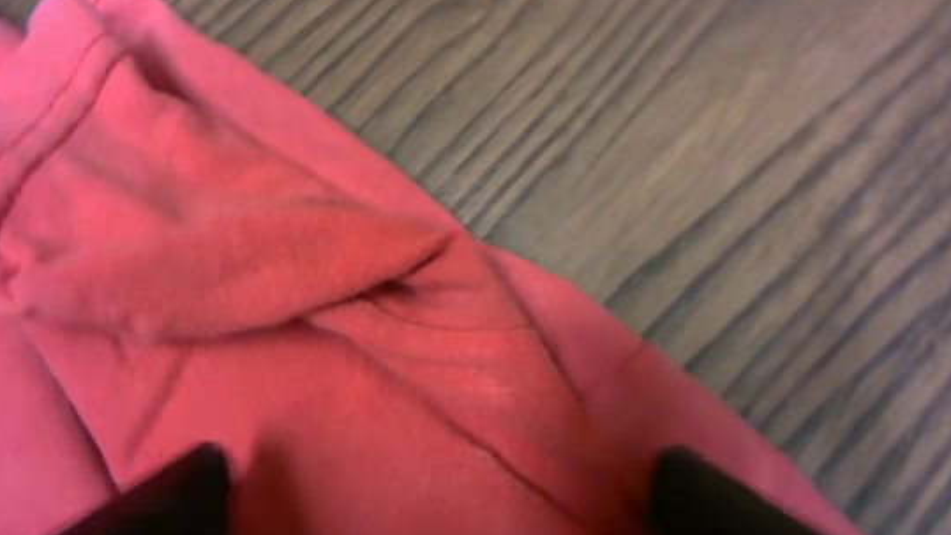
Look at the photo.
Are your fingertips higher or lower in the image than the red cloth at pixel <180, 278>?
lower
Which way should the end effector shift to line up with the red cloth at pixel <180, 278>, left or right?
left
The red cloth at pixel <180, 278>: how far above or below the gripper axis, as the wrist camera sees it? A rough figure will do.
up 2 centimetres
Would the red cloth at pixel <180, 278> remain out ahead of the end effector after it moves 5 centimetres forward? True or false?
false
